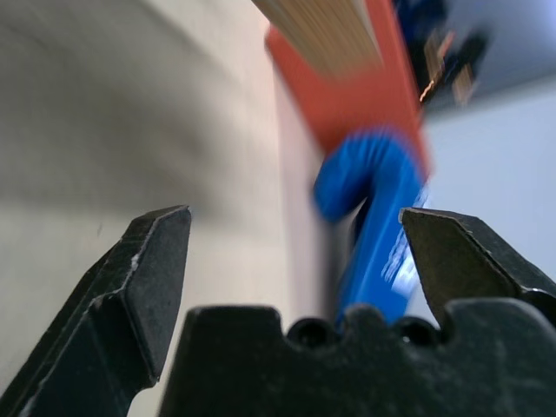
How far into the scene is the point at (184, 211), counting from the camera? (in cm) approx. 9.8 centimetres
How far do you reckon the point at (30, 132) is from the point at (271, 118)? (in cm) approx. 22.0 centimetres
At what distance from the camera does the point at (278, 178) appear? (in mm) approx. 299 millimetres
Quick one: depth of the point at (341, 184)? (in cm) approx. 31.4 centimetres
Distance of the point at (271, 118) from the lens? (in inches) approx. 12.3 inches
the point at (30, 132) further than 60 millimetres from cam yes
